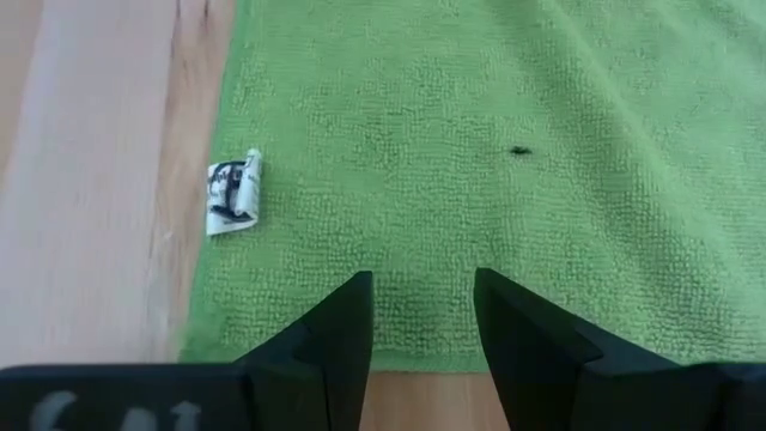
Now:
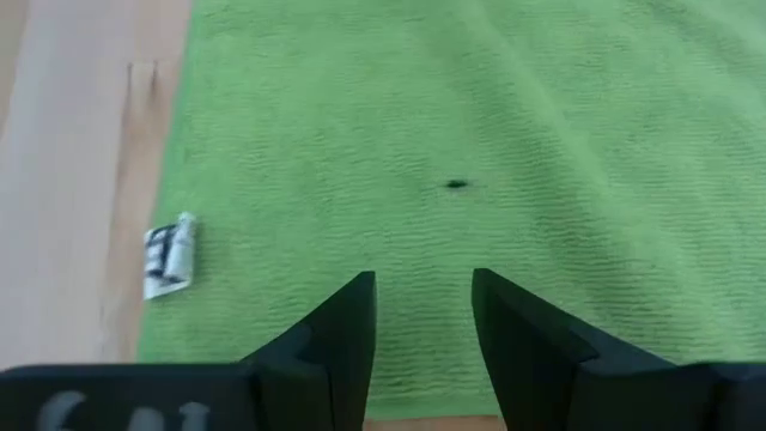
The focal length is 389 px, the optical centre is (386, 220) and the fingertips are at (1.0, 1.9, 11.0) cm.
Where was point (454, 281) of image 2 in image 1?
[518, 243]
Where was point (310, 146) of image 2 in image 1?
[375, 98]
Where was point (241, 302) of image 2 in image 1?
[305, 247]
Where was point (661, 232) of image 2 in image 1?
[704, 214]
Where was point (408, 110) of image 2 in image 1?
[473, 72]
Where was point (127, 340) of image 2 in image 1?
[184, 277]
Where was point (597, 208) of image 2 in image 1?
[652, 186]
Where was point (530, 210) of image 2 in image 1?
[588, 182]
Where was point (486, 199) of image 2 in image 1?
[548, 168]
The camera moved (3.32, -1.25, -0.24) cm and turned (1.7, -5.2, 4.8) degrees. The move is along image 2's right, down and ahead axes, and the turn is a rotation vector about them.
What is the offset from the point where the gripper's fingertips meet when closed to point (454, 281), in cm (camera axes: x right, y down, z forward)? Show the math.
Match in image 1: (518, 243)
Lens distortion: small
Corrected for the turn = (518, 243) rotated by (-1.7, 5.2, -4.8) degrees = (561, 243)
Shift in x = 561 - 454 = 107 px
Pixels from centre = 561 - 386 = 175 px
Depth = (focal length * move right - pixels from centre * move ahead) / shift = (389 * 3.32 - 175 * (-0.24)) / 107 = (1291.48 - (-42)) / 107 = 1333.48 / 107 = 12.5 cm
Right of the camera = (x - centre x) * depth / focal length = (454 - 386) * 12.5 / 389 = 2.2 cm
Down from the camera = (y - centre y) * depth / focal length = (281 - 220) * 12.5 / 389 = 2.0 cm
From the fingertips = (right, down, depth) - fingertips = (2.2, 2.0, 12.5) - (1.0, 1.9, 11.0) = (1.2, 0.1, 1.5) cm
If I closed now, would that point be between the fingertips? maybe
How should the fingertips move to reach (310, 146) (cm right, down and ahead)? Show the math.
Match in image 1: (375, 98)
Lens distortion: small
Corrected for the turn = (375, 98) rotated by (-1.7, 5.2, -4.8) degrees = (401, 110)
Shift in x = 401 - 310 = 91 px
Pixels from centre = 401 - 386 = 15 px
Depth = (focal length * move right - pixels from centre * move ahead) / shift = (389 * 3.32 - 15 * (-0.24)) / 91 = (1291.48 - (-3.6)) / 91 = 1295.08 / 91 = 14.2 cm
Right of the camera = (x - centre x) * depth / focal length = (310 - 386) * 14.2 / 389 = -2.8 cm
Down from the camera = (y - centre y) * depth / focal length = (146 - 220) * 14.2 / 389 = -2.7 cm
From the fingertips = (right, down, depth) - fingertips = (-2.8, -2.7, 14.2) - (1.0, 1.9, 11.0) = (-3.8, -4.6, 3.2) cm
If I closed now, would that point be between the fingertips? no
